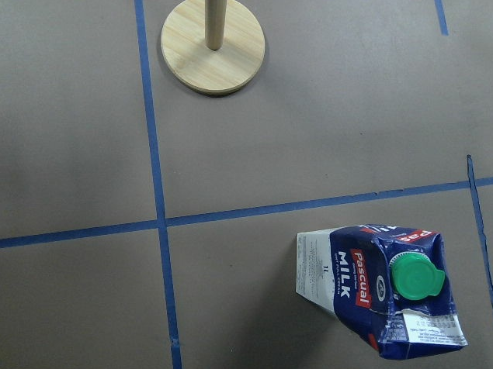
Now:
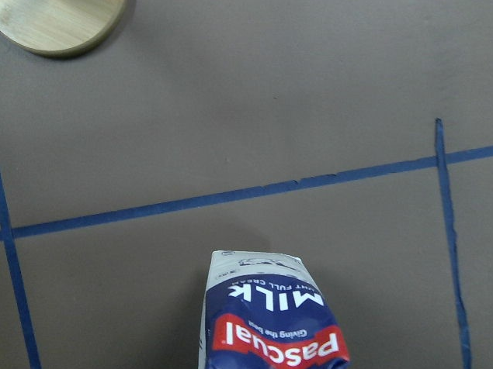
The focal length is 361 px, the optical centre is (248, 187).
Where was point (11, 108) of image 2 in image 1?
[173, 128]
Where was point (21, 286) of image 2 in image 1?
[168, 265]
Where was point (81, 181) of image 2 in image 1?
[221, 185]
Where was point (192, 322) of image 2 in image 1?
[299, 298]
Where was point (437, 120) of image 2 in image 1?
[468, 156]
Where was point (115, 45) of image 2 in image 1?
[252, 90]
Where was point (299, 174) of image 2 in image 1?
[377, 188]
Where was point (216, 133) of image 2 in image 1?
[321, 156]
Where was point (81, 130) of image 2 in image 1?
[224, 147]
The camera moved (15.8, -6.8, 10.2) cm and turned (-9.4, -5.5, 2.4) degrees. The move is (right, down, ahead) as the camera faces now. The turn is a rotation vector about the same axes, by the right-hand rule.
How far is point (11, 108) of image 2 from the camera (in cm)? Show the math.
Same point in image 1: (173, 128)
Lens distortion: small
Corrected for the turn = (173, 128) rotated by (9.4, 5.5, -2.4) degrees = (203, 69)
Shift in x = 203 − 11 = 192 px
Pixels from centre = 203 − 248 = -45 px
Depth = (focal length × move right − pixels from centre × move ahead) ÷ shift = (361 × 15.8 − (-45) × 10.2) ÷ 192 = (5703.8 − (-459)) ÷ 192 = 6162.8 ÷ 192 = 32.1 cm
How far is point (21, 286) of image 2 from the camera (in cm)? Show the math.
Same point in image 1: (168, 265)
Lens distortion: small
Corrected for the turn = (168, 265) rotated by (9.4, 5.5, -2.4) degrees = (207, 206)
Shift in x = 207 − 21 = 186 px
Pixels from centre = 207 − 248 = -41 px
Depth = (focal length × move right − pixels from centre × move ahead) ÷ shift = (361 × 15.8 − (-41) × 10.2) ÷ 186 = (5703.8 − (-418.2)) ÷ 186 = 6122 ÷ 186 = 32.9 cm
